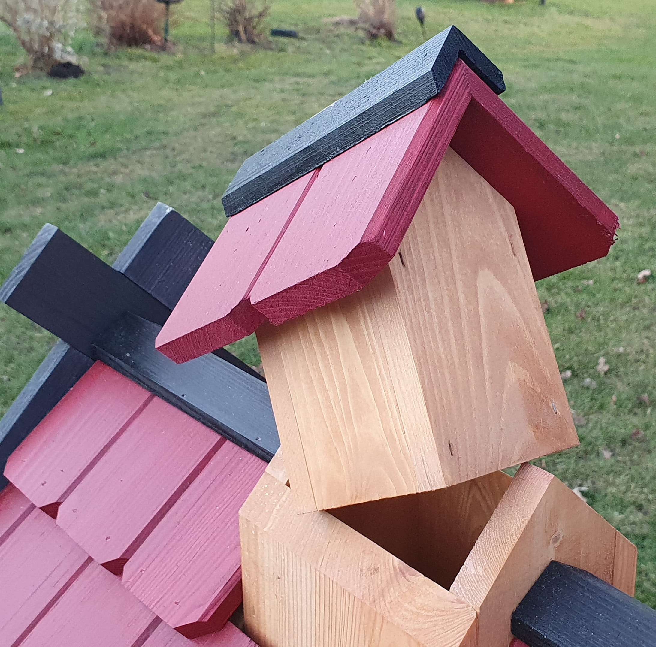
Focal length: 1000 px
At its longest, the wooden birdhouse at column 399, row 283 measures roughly 0.217m.
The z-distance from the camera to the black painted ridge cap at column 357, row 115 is 0.436m.
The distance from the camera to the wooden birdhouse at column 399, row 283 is 0.427m.
